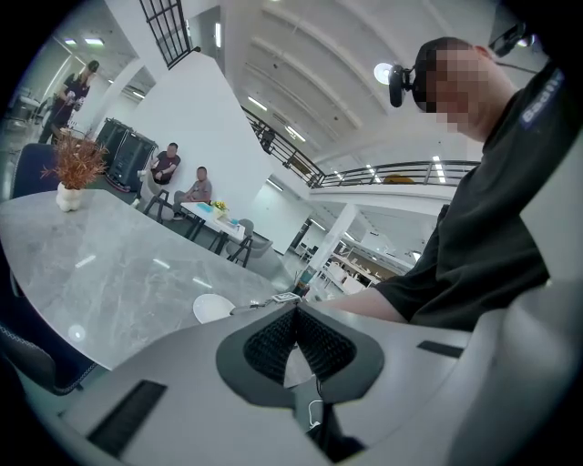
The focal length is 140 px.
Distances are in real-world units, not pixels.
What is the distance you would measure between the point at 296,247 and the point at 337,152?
4.464 meters

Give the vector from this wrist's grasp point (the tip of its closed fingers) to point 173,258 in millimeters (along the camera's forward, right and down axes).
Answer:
(337, -494, 46)

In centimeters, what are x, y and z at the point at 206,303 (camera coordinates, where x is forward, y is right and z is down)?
(37.7, -28.6, 22.7)

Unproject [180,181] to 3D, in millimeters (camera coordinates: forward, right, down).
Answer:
(2326, -2394, -1121)

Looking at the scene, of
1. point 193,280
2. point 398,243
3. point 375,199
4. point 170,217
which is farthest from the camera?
point 398,243

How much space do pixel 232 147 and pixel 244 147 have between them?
26.6cm

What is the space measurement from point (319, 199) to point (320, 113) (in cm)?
407.3

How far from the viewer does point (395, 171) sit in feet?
8.479

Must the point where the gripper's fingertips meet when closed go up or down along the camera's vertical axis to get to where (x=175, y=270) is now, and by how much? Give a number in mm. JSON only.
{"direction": "down", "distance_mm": 81}

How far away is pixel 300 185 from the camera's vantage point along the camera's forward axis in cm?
489.4

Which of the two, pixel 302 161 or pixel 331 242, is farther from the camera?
pixel 302 161

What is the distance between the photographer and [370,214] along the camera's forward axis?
3.486 m

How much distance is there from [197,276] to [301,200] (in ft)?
19.078

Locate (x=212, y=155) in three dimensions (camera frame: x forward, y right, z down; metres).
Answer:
(2.477, -1.751, -1.714)

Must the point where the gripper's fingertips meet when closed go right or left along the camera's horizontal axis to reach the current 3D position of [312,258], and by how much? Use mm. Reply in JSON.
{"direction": "right", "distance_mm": 431}

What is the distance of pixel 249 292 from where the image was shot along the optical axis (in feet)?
1.962

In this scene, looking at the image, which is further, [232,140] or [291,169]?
[291,169]

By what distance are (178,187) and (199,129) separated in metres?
1.352

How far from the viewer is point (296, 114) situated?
525.9 cm

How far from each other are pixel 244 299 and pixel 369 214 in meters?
3.868

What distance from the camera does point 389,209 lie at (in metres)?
2.205

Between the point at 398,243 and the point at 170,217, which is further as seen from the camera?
the point at 398,243

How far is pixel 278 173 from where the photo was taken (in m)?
4.582

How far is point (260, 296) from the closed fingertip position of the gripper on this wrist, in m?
0.601

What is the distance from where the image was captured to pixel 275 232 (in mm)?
5922

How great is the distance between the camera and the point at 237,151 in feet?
8.781

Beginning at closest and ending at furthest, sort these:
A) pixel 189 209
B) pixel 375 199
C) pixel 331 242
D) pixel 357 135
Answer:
pixel 189 209, pixel 375 199, pixel 331 242, pixel 357 135
